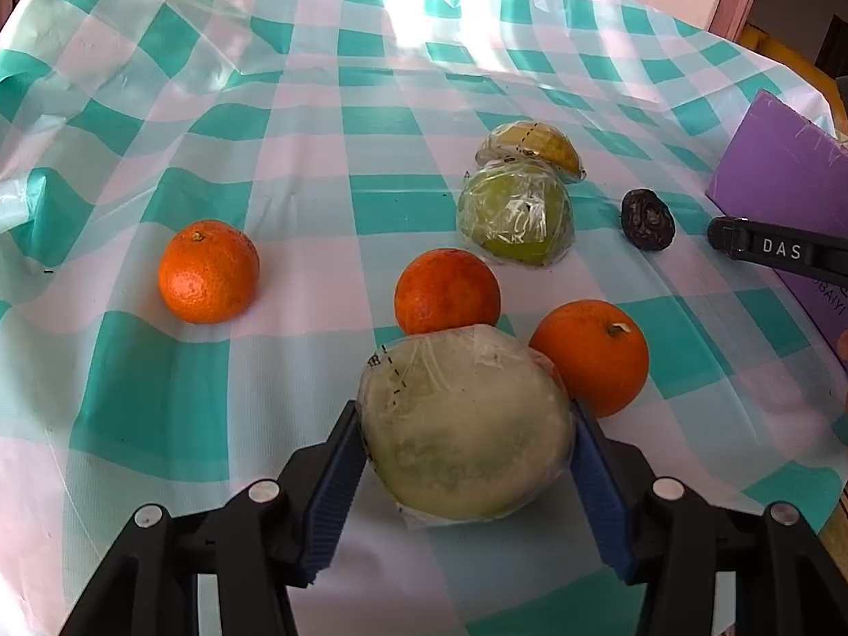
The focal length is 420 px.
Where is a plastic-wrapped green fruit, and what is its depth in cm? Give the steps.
Pixel: (512, 207)
Edges: (458, 212), (571, 212)
Size in the image = 571 − 458 = 113 px
Real size ≈ 5.6 cm
Depth = focal length × real size ÷ size in the image = 420 × 5.6 ÷ 113 = 20.8 cm
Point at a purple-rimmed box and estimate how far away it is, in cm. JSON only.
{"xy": [781, 170], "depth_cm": 25.3}
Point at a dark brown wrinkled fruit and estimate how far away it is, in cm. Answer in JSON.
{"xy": [648, 228], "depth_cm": 22.7}
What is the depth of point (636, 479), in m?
0.081
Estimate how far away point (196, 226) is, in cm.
13.2
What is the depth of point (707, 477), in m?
0.141
